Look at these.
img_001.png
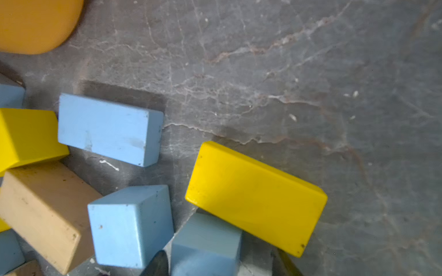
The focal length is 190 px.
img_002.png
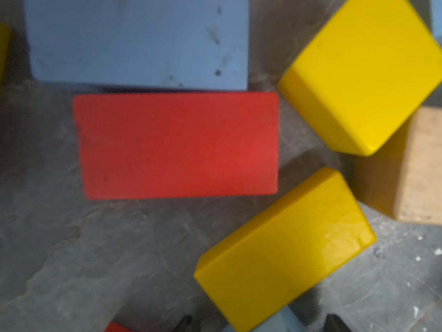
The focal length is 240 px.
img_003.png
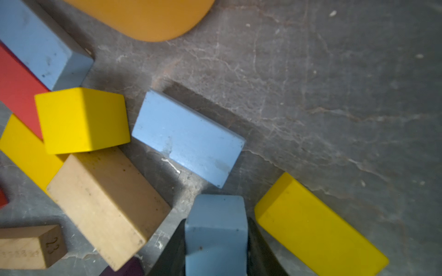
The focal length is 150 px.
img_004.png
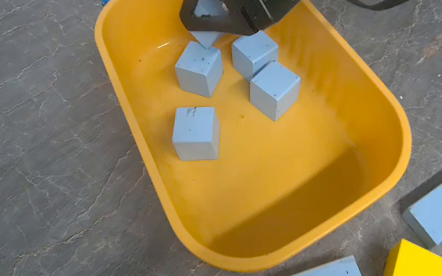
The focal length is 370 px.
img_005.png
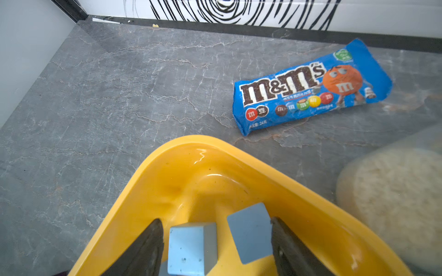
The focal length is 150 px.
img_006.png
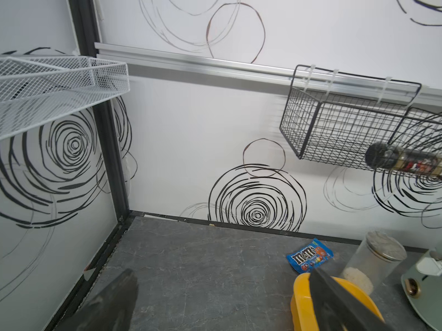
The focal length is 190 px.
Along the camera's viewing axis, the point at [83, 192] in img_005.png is 20.5 cm out.
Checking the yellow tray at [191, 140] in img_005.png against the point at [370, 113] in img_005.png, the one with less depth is the yellow tray at [191, 140] in img_005.png.
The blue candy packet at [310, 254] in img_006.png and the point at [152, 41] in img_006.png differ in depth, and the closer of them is the point at [152, 41] in img_006.png.
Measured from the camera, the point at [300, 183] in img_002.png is 8.9 cm away.
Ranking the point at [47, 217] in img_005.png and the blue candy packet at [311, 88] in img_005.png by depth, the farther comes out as the point at [47, 217] in img_005.png.
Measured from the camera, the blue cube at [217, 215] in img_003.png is 8.0 cm away.
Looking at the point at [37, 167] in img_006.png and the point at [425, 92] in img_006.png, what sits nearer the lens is the point at [37, 167] in img_006.png.
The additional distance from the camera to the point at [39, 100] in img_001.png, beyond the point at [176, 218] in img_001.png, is 2.1 cm.
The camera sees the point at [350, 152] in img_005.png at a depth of 13.3 cm.
